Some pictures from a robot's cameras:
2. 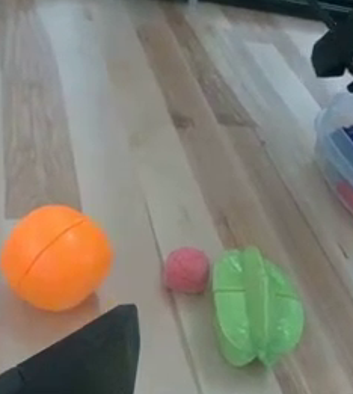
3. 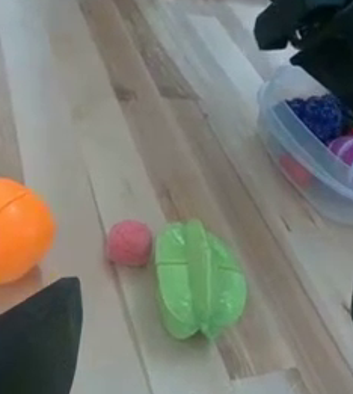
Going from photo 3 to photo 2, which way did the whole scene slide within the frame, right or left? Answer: right
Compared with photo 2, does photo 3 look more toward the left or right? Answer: right
